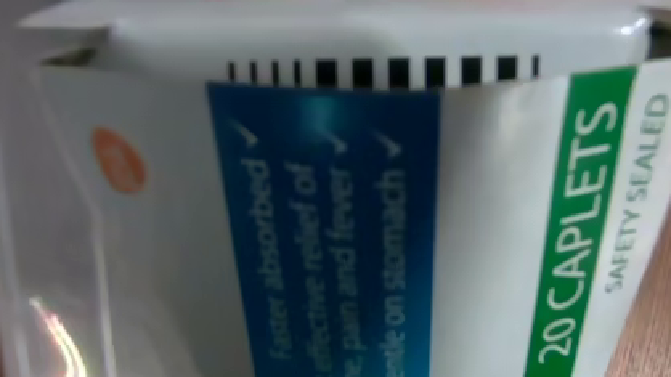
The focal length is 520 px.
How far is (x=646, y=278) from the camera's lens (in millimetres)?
207

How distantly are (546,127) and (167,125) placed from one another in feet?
0.108

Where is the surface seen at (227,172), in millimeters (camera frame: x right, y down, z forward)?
(-9, -1, 47)

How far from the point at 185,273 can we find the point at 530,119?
0.118ft

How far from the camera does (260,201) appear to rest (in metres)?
0.048

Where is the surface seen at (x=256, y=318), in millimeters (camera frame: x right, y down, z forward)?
(-8, 13, 53)

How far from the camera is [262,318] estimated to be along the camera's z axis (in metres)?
0.053

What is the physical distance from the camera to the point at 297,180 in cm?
4.6

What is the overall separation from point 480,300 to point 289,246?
0.064 ft

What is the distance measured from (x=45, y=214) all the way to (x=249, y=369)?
0.206 m

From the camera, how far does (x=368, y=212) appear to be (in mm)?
47

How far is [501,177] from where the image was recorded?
0.045m

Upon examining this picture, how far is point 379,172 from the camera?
0.045m

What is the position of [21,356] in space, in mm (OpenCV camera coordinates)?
(-143, 78, 250)

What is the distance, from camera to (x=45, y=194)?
22.7cm

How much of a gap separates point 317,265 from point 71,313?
0.228 m

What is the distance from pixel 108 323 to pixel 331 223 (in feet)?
0.737

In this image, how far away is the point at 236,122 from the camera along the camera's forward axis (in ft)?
0.149
